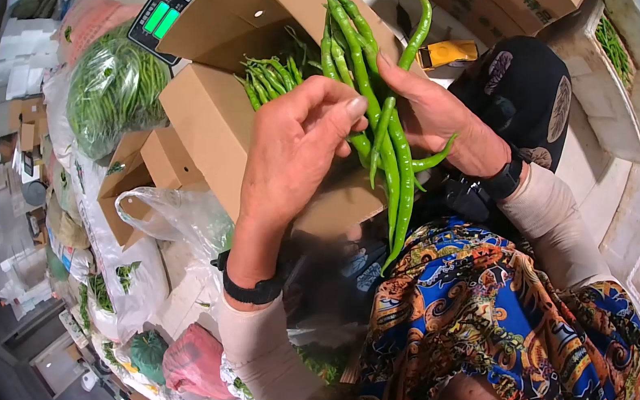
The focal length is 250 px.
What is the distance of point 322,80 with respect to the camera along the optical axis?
0.568 feet

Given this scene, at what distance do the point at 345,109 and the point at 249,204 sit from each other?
9.7 centimetres

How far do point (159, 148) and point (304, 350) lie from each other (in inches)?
31.76

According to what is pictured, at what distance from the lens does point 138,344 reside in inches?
48.38

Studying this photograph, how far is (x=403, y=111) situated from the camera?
23.0cm

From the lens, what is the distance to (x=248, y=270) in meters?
0.194

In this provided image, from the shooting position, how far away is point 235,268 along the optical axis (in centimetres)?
19.6

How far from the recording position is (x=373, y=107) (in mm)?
206

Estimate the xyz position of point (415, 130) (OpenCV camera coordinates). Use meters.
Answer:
(0.095, -0.070, 0.230)

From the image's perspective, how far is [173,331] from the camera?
1270mm

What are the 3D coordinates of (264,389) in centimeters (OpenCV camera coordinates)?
(-6.3, 20.9, 21.2)

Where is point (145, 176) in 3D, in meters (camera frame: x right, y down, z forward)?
(-0.538, -0.070, 0.628)

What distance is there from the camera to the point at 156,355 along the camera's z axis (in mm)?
1216

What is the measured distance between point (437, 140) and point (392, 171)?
5.7 centimetres

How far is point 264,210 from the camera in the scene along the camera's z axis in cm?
17.0

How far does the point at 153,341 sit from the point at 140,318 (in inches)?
28.88

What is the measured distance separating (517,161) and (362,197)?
19.3 cm
